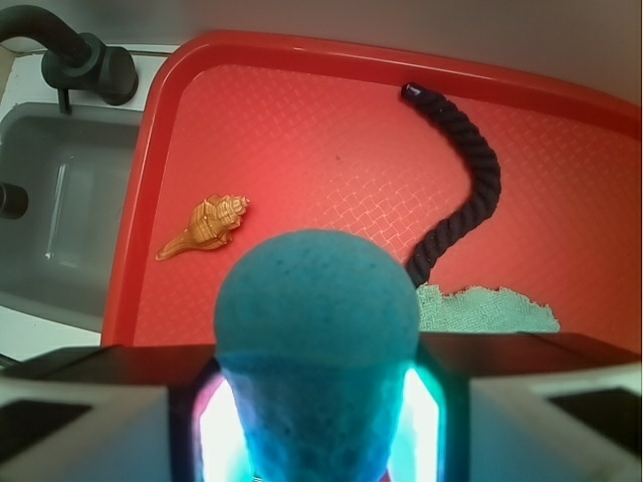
the blue ball located at column 316, row 341 depth: 63 millimeters
the pale cloth located at column 482, row 308 camera range: 224 millimeters
the seashell located at column 205, row 226 vs pixel column 33, row 336 closest: the seashell located at column 205, row 226
pixel column 505, row 116 range from camera: 233 millimeters
camera distance pixel column 232, row 33 minus pixel column 38, row 16: 63 millimeters
pixel column 299, row 200 depth (from camera): 242 millimeters
